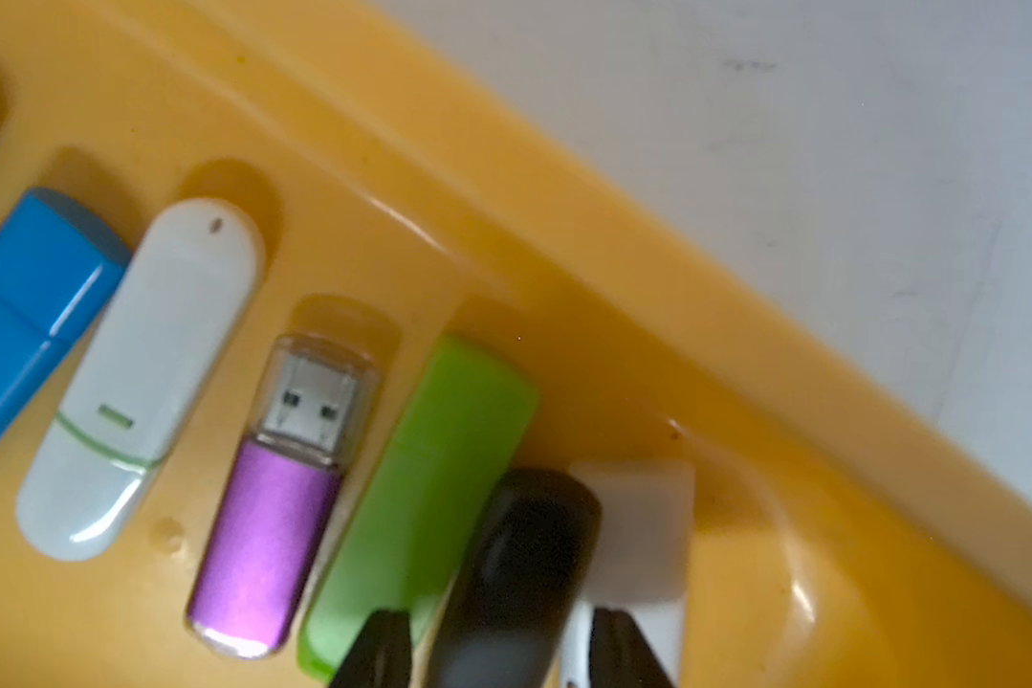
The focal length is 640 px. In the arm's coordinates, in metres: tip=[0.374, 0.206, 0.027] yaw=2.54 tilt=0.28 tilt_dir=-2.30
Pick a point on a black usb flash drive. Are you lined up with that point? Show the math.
Black usb flash drive: pixel (509, 573)
Going straight down, the gripper lands at: (482, 617)
Error right in the image ≈ 0.004 m
Error up in the image ≈ 0.007 m
Image right, in the arm's axes = (cos(yaw), sin(yaw)) = (cos(2.54), sin(2.54)) = (-0.824, 0.566)
Image up, in the arm's axes = (-sin(yaw), cos(yaw)) = (-0.566, -0.824)
Move = error right × image right + error up × image up = 0.004 × (-0.824, 0.566) + 0.007 × (-0.566, -0.824) = (-0.007, -0.004) m
Goal = tip + move = (0.374, 0.206) + (-0.007, -0.004) = (0.367, 0.202) m
Length of the move = √((-0.007)² + (-0.004)²) = 0.008 m
Lined up (within 0.02 m)? 0.008 < 0.02, so yes
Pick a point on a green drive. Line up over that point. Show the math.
Green drive: pixel (437, 454)
Going straight down, the gripper lands at: (482, 617)
Error right in the image ≈ -0.007 m
Error up in the image ≈ 0.023 m
Image right, in the arm's axes = (cos(yaw), sin(yaw)) = (cos(2.54), sin(2.54)) = (-0.824, 0.566)
Image up, in the arm's axes = (-sin(yaw), cos(yaw)) = (-0.566, -0.824)
Move = error right × image right + error up × image up = -0.007 × (-0.824, 0.566) + 0.023 × (-0.566, -0.824) = (-0.007, -0.023) m
Goal = tip + move = (0.374, 0.206) + (-0.007, -0.023) = (0.367, 0.183) m
Length of the move = √((-0.007)² + (-0.023)²) = 0.024 m
Lined up to begin with (within 0.02 m)? 0.024 ≥ 0.02, so no
